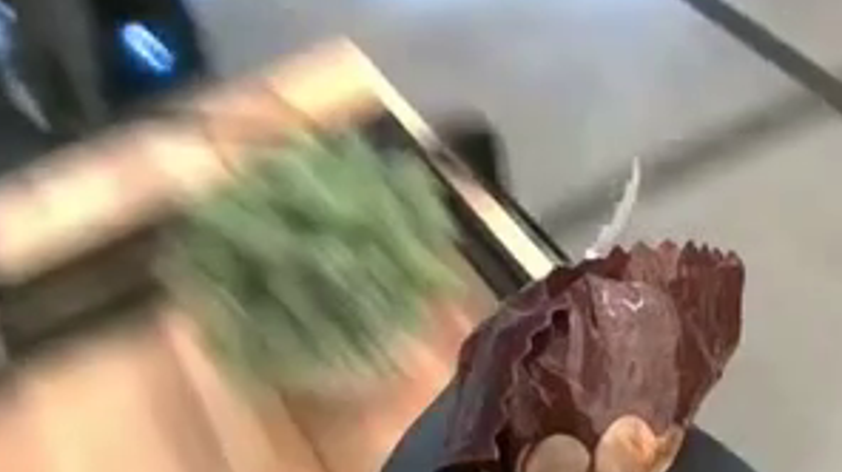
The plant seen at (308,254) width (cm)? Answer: The plant seen at (308,254): about 14 centimetres.
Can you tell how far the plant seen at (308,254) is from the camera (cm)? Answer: Its depth is about 44 centimetres.
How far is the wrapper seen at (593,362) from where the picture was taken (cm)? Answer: I'd say 8 centimetres.
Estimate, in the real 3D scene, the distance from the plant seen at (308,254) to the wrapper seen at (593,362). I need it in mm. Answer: About 382 millimetres apart.
